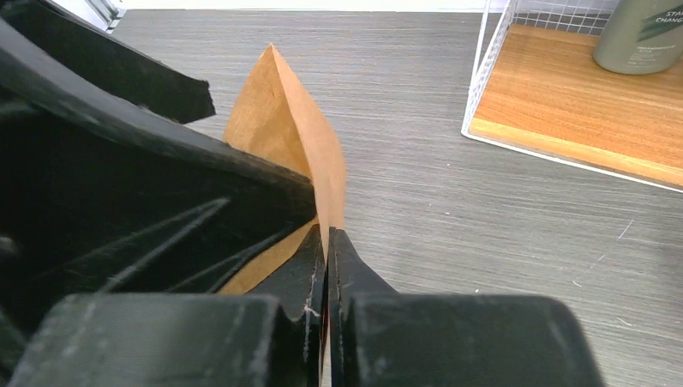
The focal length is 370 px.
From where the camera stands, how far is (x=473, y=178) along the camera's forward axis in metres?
0.442

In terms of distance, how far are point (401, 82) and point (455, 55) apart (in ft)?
0.286

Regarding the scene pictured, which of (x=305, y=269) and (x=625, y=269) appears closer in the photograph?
(x=305, y=269)

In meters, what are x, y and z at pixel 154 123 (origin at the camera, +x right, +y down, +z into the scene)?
(-0.039, -0.015, 0.077)

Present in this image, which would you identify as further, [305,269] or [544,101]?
[544,101]

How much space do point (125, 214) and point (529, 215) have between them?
41.7 cm

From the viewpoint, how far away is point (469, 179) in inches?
17.42

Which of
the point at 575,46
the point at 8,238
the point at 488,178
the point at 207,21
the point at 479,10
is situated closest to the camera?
the point at 8,238

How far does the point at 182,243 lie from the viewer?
3.66 inches

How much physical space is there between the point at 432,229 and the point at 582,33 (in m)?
0.333

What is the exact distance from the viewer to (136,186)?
8.0 cm

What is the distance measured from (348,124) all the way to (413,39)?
17.5 cm

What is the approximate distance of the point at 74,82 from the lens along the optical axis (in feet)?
0.213

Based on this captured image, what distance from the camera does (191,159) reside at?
83mm

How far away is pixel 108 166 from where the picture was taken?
0.244 ft

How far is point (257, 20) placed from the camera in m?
0.649

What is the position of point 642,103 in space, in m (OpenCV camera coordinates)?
(0.345, -0.103, 0.428)
